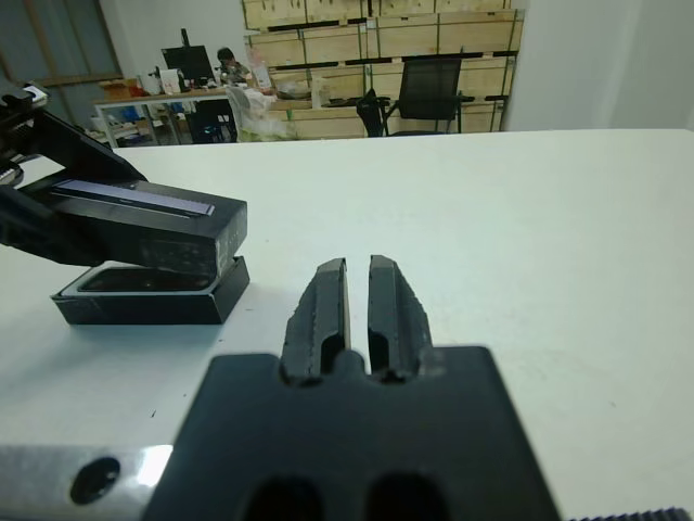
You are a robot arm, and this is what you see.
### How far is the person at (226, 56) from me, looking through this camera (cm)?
It's roughly 327 cm from the lens.

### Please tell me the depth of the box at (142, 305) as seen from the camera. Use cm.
Somewhere near 20 cm.

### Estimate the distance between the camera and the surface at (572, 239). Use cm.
Around 27 cm.

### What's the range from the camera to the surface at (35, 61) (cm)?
Maybe 315 cm.

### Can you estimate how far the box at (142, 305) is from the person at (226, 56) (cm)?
Looks like 402 cm.

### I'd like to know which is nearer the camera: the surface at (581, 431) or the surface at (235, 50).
The nearer one is the surface at (581, 431).

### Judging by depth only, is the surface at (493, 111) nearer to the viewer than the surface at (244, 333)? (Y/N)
N

